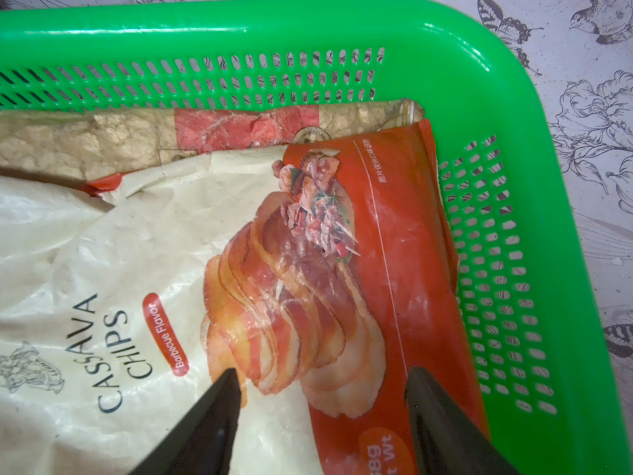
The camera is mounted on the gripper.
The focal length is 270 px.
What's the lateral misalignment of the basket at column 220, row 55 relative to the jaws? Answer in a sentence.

The side-to-side move that centers the gripper on the basket at column 220, row 55 is 0.056 metres to the left.

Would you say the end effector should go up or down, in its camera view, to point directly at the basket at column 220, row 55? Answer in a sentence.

In the camera picture, the jaws need to travel toward the basket at column 220, row 55 by going up.

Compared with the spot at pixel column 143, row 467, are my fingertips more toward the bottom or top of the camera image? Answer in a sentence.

The fingertips are closer to the top edge than the spot at pixel column 143, row 467.

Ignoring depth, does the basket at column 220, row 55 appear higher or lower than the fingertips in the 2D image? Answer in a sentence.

In the 2D image, the basket at column 220, row 55 appears higher than the fingertips.

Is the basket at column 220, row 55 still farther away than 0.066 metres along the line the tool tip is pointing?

Yes

